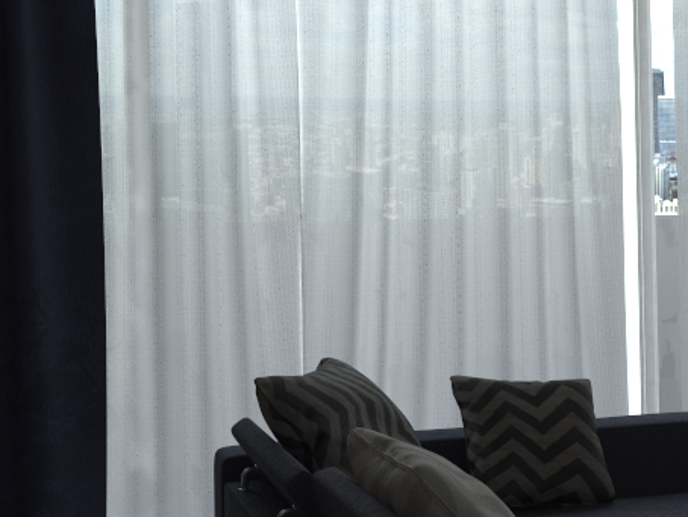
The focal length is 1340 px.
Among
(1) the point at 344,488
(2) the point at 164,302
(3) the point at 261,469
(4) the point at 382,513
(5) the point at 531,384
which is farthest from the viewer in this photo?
(2) the point at 164,302

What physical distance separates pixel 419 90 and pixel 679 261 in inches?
42.2

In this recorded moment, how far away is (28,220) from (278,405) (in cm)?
121

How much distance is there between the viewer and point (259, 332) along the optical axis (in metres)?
4.26

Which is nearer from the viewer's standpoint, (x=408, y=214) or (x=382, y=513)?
(x=382, y=513)

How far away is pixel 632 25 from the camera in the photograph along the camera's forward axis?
4574 millimetres

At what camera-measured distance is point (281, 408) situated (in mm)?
3146

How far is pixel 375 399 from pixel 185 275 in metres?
1.03

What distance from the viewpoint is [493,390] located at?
3686mm

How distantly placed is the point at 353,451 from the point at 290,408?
1.87 feet

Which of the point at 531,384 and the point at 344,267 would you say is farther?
the point at 344,267

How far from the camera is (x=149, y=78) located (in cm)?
410

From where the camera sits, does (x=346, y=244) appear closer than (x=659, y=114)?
Yes

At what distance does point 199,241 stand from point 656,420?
4.86 ft

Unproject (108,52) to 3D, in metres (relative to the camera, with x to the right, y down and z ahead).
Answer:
(-0.70, -0.62, 4.11)

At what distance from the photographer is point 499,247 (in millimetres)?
4361

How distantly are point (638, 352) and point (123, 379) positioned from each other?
5.70 feet

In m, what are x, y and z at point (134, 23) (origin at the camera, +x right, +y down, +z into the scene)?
(-0.63, -0.72, 4.16)

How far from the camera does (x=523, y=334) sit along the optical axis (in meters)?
4.45

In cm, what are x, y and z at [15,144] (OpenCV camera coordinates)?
(-94, -33, 398)

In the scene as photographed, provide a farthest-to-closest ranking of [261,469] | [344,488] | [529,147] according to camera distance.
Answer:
[529,147]
[261,469]
[344,488]

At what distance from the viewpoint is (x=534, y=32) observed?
14.4 ft

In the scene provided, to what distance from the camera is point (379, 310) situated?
4304 mm
